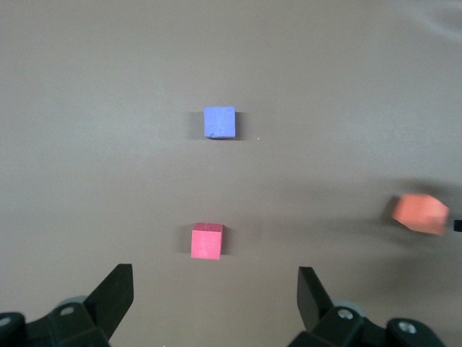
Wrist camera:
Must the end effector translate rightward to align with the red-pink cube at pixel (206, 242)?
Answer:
No
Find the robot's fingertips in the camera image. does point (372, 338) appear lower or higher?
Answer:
Point (372, 338) is lower in the camera image.
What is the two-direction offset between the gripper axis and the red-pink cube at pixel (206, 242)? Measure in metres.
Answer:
Move 0.046m to the left and 0.109m down.
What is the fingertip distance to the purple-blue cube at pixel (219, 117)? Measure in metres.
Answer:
Around 0.427m, I'd say.
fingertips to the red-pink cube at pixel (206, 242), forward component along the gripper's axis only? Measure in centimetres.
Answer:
About 40.2cm.
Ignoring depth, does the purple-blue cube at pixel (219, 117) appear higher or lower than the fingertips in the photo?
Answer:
The purple-blue cube at pixel (219, 117) is higher in the photo.
